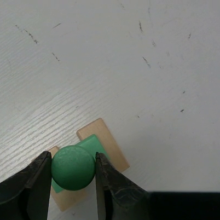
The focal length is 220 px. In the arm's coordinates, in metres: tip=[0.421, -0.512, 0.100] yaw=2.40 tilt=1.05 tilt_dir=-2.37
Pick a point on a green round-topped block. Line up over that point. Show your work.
Green round-topped block: pixel (73, 168)
Where the gripper would land: (74, 157)
Offset right in the picture ≈ 0.000 m
Offset up in the picture ≈ -0.007 m
Picture right, in the arm's axes = (cos(yaw), sin(yaw)) = (cos(2.40), sin(2.40)) = (-0.737, 0.675)
Picture up, in the arm's axes = (-sin(yaw), cos(yaw)) = (-0.675, -0.737)
Move = offset right × picture right + offset up × picture up = 0.000 × (-0.737, 0.675) + (-0.007) × (-0.675, -0.737) = (0.005, 0.005) m
Goal = tip + move = (0.421, -0.512) + (0.005, 0.005) = (0.426, -0.507) m
Distance to move = √(0.005² + 0.005²) = 0.007 m
Lined up before the move (within 0.02 m)? 0.007 < 0.02, so yes
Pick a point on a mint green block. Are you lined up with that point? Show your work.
Mint green block: pixel (96, 145)
Where the gripper would land: (74, 157)
Offset right in the picture ≈ 0.024 m
Offset up in the picture ≈ 0.014 m
Picture right, in the arm's axes = (cos(yaw), sin(yaw)) = (cos(2.40), sin(2.40)) = (-0.737, 0.675)
Picture up, in the arm's axes = (-sin(yaw), cos(yaw)) = (-0.675, -0.737)
Move = offset right × picture right + offset up × picture up = 0.024 × (-0.737, 0.675) + 0.014 × (-0.675, -0.737) = (-0.027, 0.006) m
Goal = tip + move = (0.421, -0.512) + (-0.027, 0.006) = (0.394, -0.506) m
Distance to move = √((-0.027)² + 0.006²) = 0.028 m
Lined up (within 0.02 m)? 0.028 ≥ 0.02, so no
